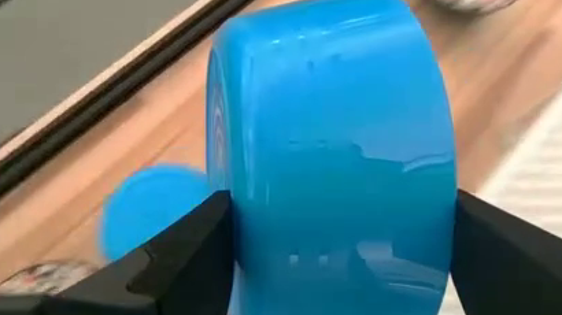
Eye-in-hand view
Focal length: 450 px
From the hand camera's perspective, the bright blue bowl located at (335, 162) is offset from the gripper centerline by 1.8 centimetres up.
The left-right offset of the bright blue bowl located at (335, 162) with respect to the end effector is 0.3 centimetres left.
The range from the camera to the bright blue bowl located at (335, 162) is 9.4 centimetres.
